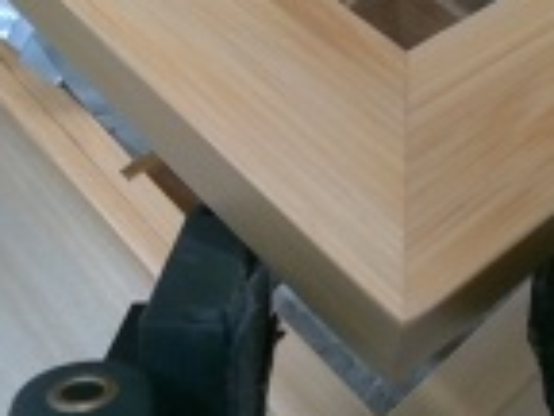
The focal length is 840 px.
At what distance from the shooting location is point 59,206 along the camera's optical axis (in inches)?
10.02

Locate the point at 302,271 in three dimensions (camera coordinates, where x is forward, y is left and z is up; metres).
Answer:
(0.079, -0.003, -0.006)

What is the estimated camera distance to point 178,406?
0.073 m

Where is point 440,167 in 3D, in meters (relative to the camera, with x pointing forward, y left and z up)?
(0.076, -0.015, 0.004)

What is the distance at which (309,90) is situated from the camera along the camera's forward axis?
8.2 cm

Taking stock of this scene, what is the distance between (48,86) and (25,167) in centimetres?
9.2

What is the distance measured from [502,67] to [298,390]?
2.83 inches

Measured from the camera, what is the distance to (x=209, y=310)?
7.2 centimetres

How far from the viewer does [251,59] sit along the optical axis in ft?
0.281

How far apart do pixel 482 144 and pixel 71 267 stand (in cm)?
18.5

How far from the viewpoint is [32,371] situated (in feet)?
0.753

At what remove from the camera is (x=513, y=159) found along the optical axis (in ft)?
0.250

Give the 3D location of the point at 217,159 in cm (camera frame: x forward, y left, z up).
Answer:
(8.1, 0.6, 0.5)

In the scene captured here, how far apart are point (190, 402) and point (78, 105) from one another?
0.367ft

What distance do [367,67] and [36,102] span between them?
4.35 inches

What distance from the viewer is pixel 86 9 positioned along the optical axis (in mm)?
91

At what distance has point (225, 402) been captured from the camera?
0.239 ft
